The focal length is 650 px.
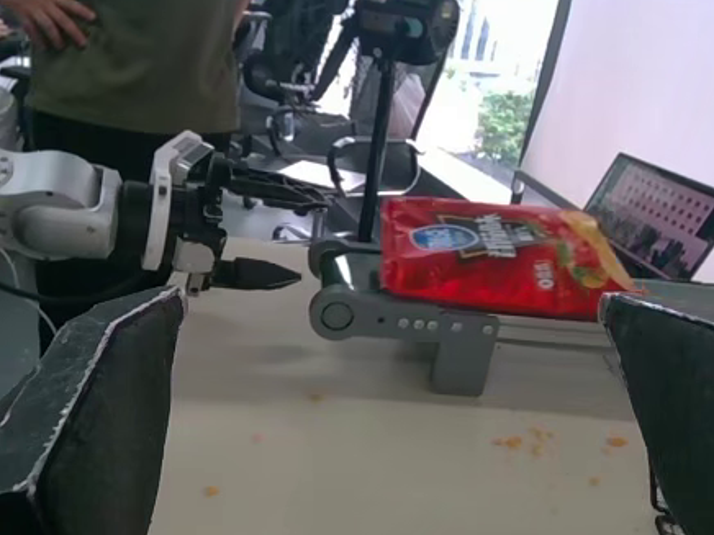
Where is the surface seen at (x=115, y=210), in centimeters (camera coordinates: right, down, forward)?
(-14.9, -3.5, 39.2)

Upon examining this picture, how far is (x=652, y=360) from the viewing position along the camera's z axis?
92 millimetres

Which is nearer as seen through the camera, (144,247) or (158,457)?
(158,457)

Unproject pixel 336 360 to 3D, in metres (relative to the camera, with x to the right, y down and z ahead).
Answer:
(-0.016, 0.071, 0.499)

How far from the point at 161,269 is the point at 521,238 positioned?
27.0cm

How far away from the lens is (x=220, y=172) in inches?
17.22

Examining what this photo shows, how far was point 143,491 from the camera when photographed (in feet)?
0.260

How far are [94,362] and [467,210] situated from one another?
484mm

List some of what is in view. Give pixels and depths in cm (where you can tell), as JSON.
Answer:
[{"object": "fan", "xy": [387, 17]}, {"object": "laptop", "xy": [665, 213], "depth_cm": 98.2}]

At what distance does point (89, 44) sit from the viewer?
0.885 metres

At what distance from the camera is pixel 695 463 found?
0.081 m

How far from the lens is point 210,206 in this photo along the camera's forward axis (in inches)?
17.00

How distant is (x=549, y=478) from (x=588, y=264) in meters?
0.169

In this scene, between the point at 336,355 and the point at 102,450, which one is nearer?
the point at 102,450

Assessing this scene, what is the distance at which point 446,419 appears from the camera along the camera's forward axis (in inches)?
17.76

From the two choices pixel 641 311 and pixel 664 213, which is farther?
pixel 664 213

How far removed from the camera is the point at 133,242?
1.311 ft

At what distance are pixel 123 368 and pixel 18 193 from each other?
335 mm
